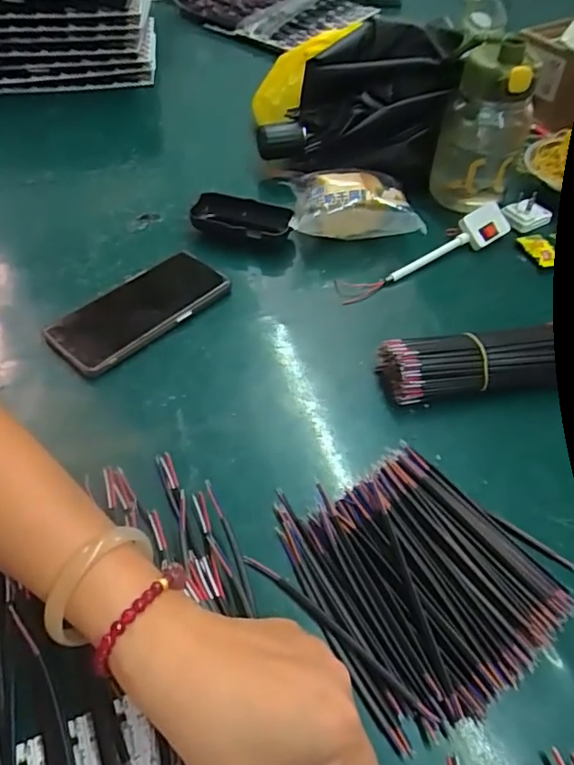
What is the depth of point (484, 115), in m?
0.517
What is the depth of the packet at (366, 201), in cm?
55.7
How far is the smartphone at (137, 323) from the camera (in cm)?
49.3
